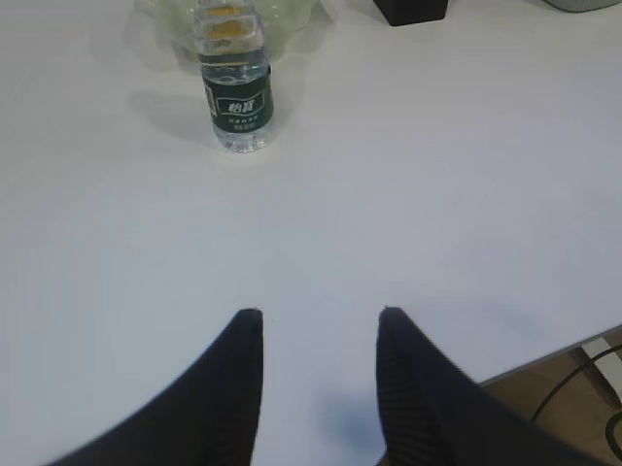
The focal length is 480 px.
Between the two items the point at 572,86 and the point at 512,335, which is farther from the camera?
the point at 572,86

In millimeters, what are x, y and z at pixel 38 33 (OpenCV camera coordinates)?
(-335, -226, 593)

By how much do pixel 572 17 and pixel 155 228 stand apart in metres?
0.571

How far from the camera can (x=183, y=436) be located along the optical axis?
6.7 centimetres

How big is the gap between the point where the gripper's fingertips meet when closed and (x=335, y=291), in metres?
0.249

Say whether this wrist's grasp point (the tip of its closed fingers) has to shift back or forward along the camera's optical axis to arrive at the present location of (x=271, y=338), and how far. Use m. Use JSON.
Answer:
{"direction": "forward", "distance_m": 0.225}

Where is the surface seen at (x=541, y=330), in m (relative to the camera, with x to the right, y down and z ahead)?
(0.167, 0.082, 0.349)

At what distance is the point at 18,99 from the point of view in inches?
20.29

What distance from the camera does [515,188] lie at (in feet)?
1.420

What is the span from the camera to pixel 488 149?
46.5 centimetres

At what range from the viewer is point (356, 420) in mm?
311

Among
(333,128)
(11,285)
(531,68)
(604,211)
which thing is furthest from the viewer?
(531,68)

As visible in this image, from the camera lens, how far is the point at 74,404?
0.317 meters

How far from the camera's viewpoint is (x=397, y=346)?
0.318 feet

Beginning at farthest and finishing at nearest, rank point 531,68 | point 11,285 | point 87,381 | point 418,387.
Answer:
point 531,68
point 11,285
point 87,381
point 418,387

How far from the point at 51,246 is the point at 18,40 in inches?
13.19

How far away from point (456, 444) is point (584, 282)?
0.364 m

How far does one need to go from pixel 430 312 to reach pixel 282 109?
265 mm

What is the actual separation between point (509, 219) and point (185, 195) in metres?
0.284

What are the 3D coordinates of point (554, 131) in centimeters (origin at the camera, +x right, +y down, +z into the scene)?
(24.2, -8.5, 48.0)

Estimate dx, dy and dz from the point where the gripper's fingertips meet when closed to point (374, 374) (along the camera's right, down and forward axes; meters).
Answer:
(0.041, 0.076, 0.209)

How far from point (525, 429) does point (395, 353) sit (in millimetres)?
31

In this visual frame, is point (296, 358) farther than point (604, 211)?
No

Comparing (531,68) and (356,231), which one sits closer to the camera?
(356,231)

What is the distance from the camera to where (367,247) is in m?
0.394

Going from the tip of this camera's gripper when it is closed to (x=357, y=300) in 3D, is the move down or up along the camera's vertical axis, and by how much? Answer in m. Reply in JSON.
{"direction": "down", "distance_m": 0.032}

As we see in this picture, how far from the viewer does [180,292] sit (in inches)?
14.51
